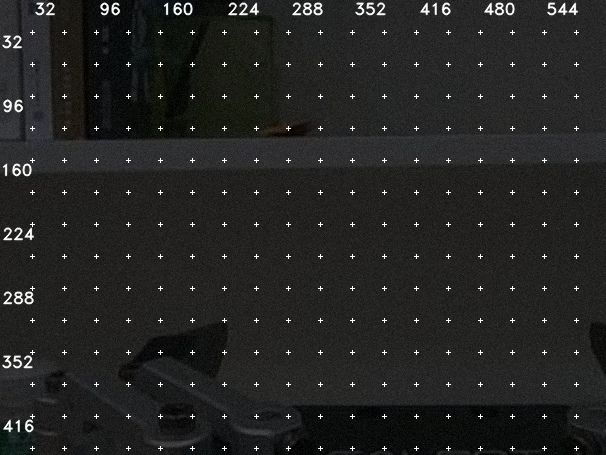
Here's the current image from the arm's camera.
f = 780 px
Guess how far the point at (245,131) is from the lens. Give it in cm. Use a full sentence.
The distance from the camera to the point at (245,131) comes out to 57 cm.
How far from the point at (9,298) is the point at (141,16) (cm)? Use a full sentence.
The segment joining the point at (141,16) and the point at (9,298) has a length of 31 cm.
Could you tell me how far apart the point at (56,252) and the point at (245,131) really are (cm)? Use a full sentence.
A straight line from the point at (56,252) to the point at (245,131) would be 24 cm long.
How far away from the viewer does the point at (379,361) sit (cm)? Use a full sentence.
Measured from the camera, the point at (379,361) is 72 cm away.
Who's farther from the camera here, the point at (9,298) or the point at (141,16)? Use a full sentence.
In terms of distance to the camera, between the point at (9,298) and the point at (141,16) the larger belongs to the point at (9,298).
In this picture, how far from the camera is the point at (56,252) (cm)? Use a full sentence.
In this image, the depth of the point at (56,252) is roughly 70 cm.
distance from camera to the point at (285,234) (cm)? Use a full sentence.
The estimated depth of the point at (285,234) from the camera is 71 cm.
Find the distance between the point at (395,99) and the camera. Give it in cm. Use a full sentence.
The estimated depth of the point at (395,99) from the camera is 69 cm.
